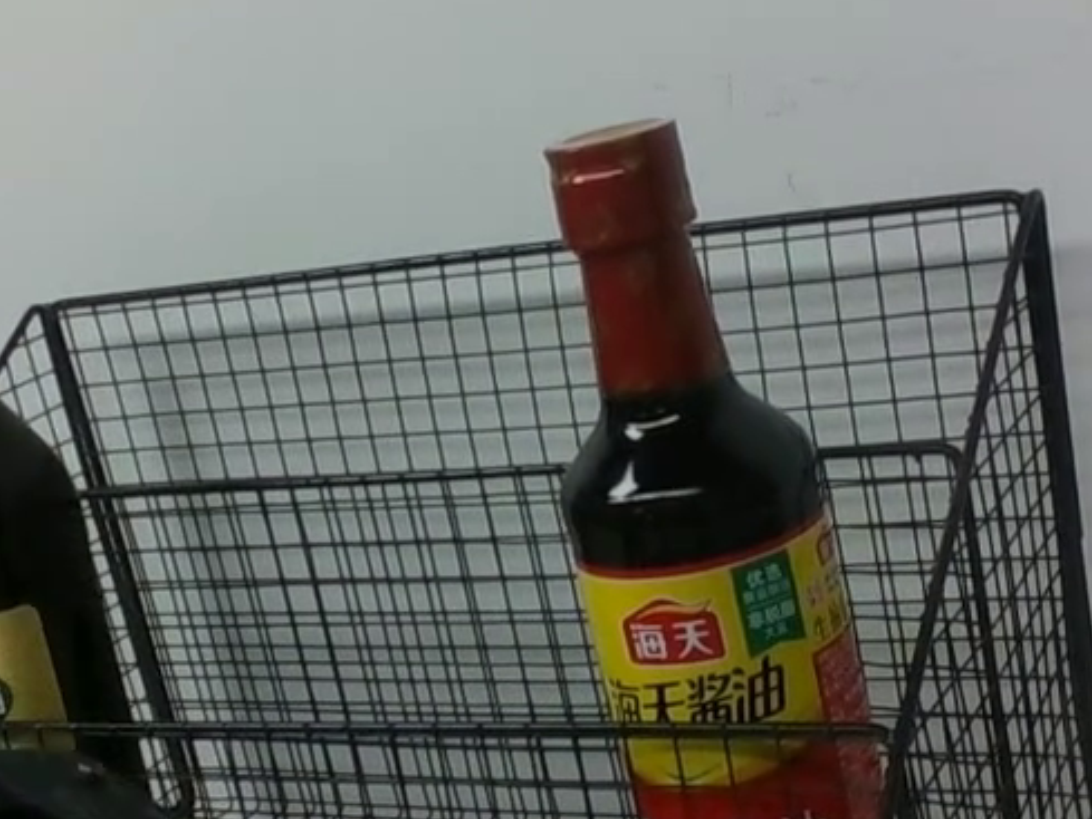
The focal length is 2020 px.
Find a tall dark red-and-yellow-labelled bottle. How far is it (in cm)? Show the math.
Position in the image: (700, 518)
Edge pixels: (595, 647), (845, 588)
Size in pixels = √((845 − 595)² + (647 − 588)²) = 257 px
Physical size ≈ 6.4 cm
Distance from the camera = focal length × physical size ÷ size in pixels = 2020 × 6.4 ÷ 257 = 50.3 cm
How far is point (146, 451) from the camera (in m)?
0.755
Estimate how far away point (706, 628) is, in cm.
48.8
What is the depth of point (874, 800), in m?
0.510
